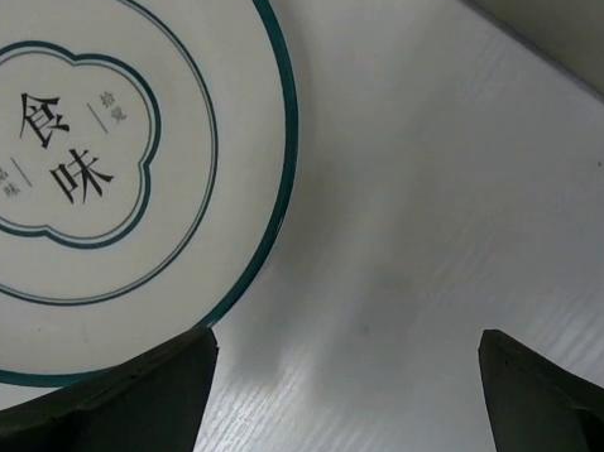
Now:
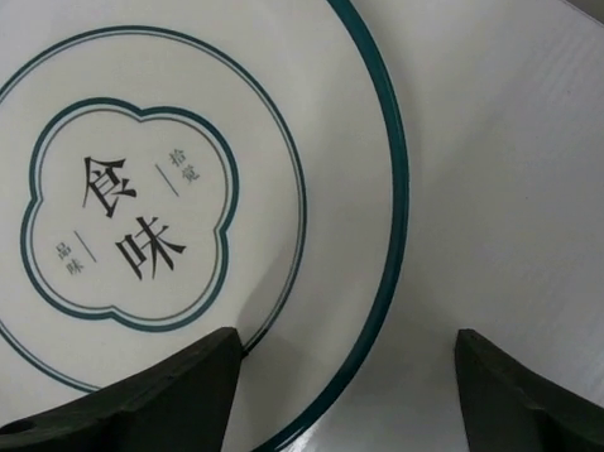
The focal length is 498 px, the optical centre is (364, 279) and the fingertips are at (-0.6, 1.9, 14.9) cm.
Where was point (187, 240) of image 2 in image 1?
[114, 171]
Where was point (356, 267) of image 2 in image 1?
[257, 197]
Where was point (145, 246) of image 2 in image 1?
[77, 175]
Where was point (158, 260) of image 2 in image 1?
[88, 187]
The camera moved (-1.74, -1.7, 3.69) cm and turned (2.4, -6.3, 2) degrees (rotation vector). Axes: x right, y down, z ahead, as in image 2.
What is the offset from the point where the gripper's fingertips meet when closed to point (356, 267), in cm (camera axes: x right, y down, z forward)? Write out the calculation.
In image 1: (257, 197)
Lens distortion: small
With the camera's turn undone = (257, 197) rotated by (-2.4, 6.3, -2) degrees = (311, 222)
Parallax in x = 311 − 356 = -45 px
Pixels from centre = 311 − 364 = -53 px
Depth = (focal length × move right − pixels from centre × move ahead) ÷ parallax = (498 × (-1.74) − (-53) × 3.69) ÷ (-45) = (-866.52 − (-195.57)) ÷ (-45) = -670.95 ÷ (-45) = 14.9 cm
Right of the camera = (x − centre x) × depth ÷ focal length = (356 − 364) × 14.9 ÷ 498 = -0.2 cm
Down from the camera = (y − centre y) × depth ÷ focal length = (267 − 279) × 14.9 ÷ 498 = -0.4 cm
Offset = (right, down, depth) − fingertips = (-0.2, -0.4, 14.9) − (-0.6, 1.9, 14.9) = (0.4, -2.3, 0.0) cm
Between the fingers? no
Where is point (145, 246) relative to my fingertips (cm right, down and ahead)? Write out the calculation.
In image 1: (77, 175)
Lens distortion: small
With the camera's turn undone = (77, 175) rotated by (-2.4, 6.3, -2) degrees = (145, 210)
Parallax in y = 210 − 246 = -36 px
Pixels from centre = 210 − 279 = -69 px
Depth = (focal length × move down − pixels from centre × move ahead) ÷ parallax = (498 × (-1.7) − (-69) × 3.69) ÷ (-36) = (-846.6 − (-254.61)) ÷ (-36) = -591.99 ÷ (-36) = 16.4 cm
Right of the camera = (x − centre x) × depth ÷ focal length = (145 − 364) × 16.4 ÷ 498 = -7.2 cm
Down from the camera = (y − centre y) × depth ÷ focal length = (246 − 279) × 16.4 ÷ 498 = -1.1 cm
Offset = (right, down, depth) − fingertips = (-7.2, -1.1, 16.4) − (-0.6, 1.9, 14.9) = (-6.6, -3.0, 1.5) cm
Between the fingers? no
